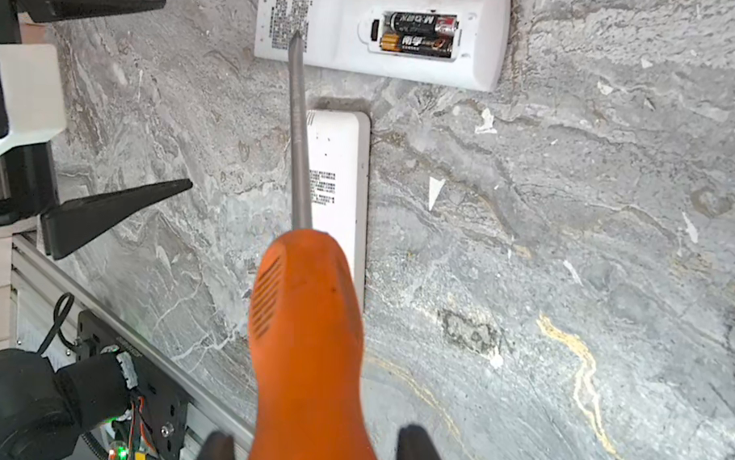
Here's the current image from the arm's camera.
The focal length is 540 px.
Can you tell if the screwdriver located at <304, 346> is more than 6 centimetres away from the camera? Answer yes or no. Yes
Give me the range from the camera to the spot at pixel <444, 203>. 32.6 centimetres
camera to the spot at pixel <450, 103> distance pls 31.3 centimetres
